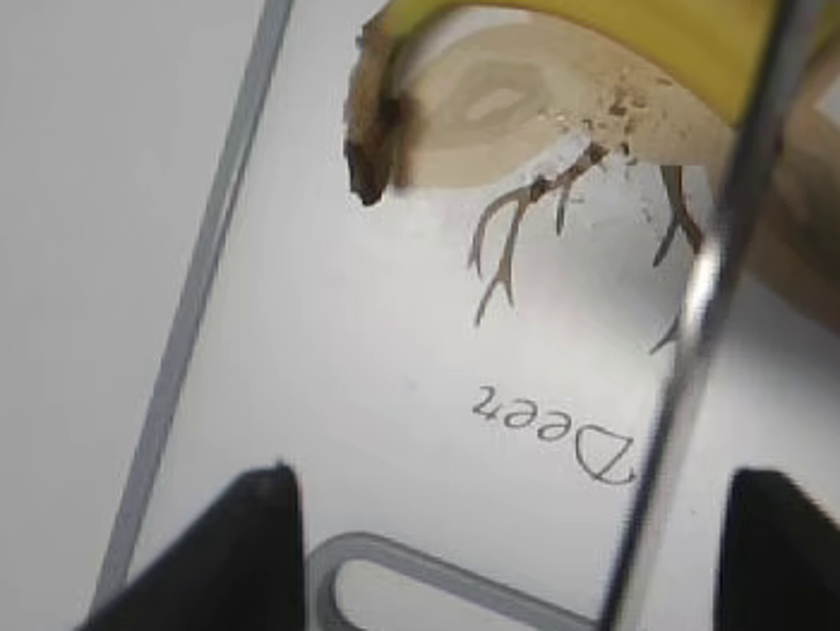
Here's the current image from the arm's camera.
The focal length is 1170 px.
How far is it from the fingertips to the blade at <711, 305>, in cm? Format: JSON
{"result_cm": 19.0}
